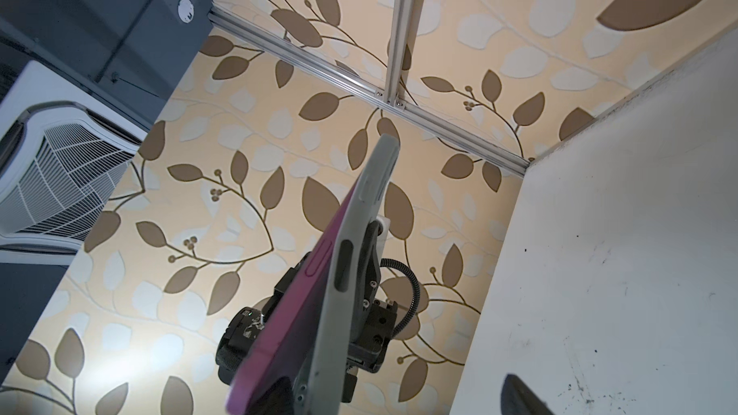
Moving straight along its axis, the tool tip reaches the level of the grey phone case at (x=335, y=335) after 5 mm.
Taken left-right from the claw, the grey phone case at (x=335, y=335) is located 19 mm left.
